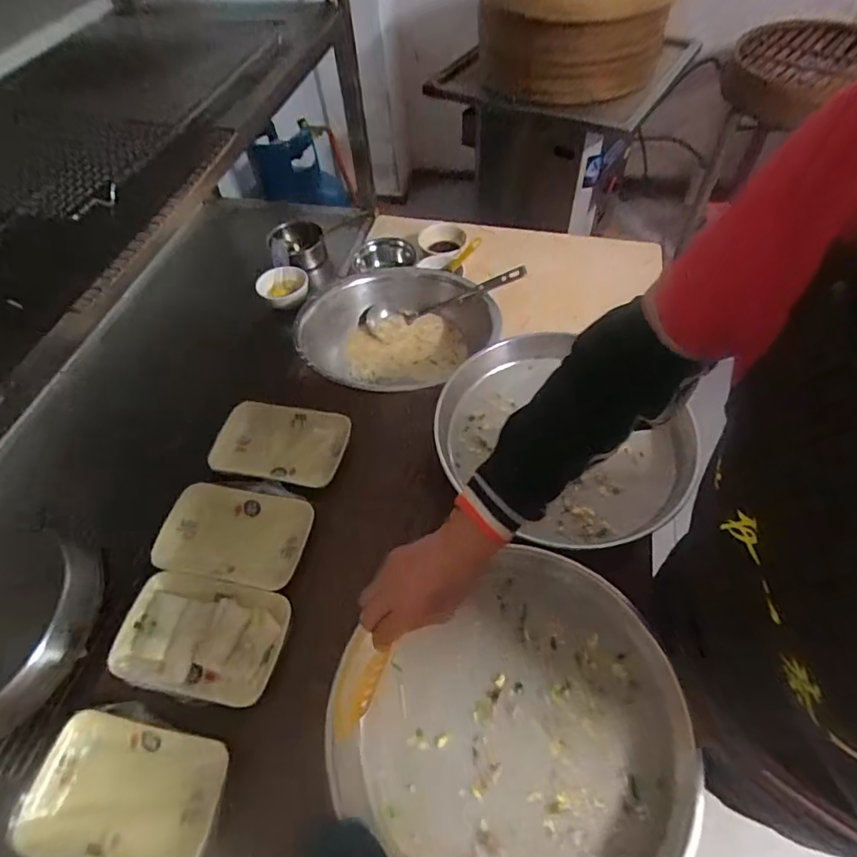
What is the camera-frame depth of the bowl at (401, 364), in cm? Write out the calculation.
Edge pixels: (294, 341), (501, 318)
Real size across the view ≈ 39.1 cm
Apparent size = √((501 - 294)² + (341 - 318)²) = 208 px
Focal length ≈ 510 px
Distance from the camera = focal length × real size / apparent size = 510 × 39.1 / 208 = 95.9 cm
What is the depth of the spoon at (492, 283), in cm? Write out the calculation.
Edge pixels: (359, 327), (523, 265)
Real size across the view ≈ 34.0 cm
Apparent size = √((523 - 359)² + (327 - 265)²) = 175 px
Distance from the camera = focal length × real size / apparent size = 510 × 34.0 / 175 = 99.1 cm
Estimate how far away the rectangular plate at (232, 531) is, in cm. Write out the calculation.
Edge pixels: (163, 521), (304, 548)
Real size across the view ≈ 18.3 cm
Apparent size = √((304 - 163)² + (548 - 521)²) = 144 px
Distance from the camera = focal length × real size / apparent size = 510 × 18.3 / 144 = 64.8 cm
